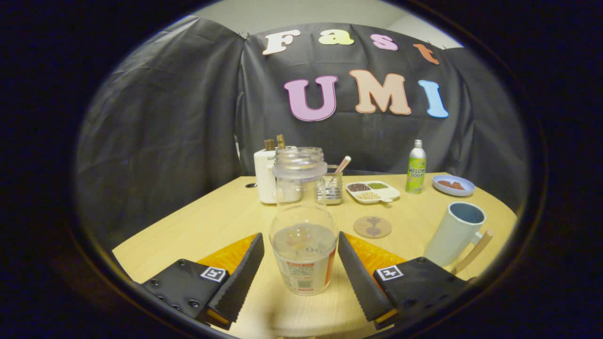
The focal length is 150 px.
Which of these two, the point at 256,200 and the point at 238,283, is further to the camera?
the point at 256,200

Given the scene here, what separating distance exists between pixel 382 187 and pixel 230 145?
28.49 inches

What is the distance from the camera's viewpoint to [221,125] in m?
0.646

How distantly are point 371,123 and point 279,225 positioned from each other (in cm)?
77.9

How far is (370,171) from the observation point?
0.777m

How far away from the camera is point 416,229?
244 mm

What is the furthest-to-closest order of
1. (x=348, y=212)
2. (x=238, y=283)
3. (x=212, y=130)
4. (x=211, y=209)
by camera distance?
(x=212, y=130)
(x=211, y=209)
(x=348, y=212)
(x=238, y=283)

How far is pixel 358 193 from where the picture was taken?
41.9 cm

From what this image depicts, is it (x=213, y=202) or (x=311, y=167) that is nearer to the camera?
(x=311, y=167)

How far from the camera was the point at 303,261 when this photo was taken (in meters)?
0.104

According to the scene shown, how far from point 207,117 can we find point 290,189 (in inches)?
27.78

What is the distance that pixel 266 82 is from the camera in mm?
732

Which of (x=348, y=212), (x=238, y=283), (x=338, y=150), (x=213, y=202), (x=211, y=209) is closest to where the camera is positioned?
(x=238, y=283)

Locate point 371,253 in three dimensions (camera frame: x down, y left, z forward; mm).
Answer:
(68, -50, 96)

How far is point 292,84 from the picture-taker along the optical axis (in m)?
0.721

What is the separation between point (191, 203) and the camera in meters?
0.417

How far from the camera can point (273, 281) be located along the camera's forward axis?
16.1cm

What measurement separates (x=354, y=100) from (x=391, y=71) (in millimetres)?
369

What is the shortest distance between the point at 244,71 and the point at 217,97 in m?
0.314

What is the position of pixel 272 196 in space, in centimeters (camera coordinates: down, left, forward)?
(6.2, 9.0, 39.6)

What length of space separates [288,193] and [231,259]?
0.072 m

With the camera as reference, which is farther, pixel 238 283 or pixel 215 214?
pixel 215 214

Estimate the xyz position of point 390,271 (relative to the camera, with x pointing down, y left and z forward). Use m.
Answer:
(0.063, -0.048, 0.061)
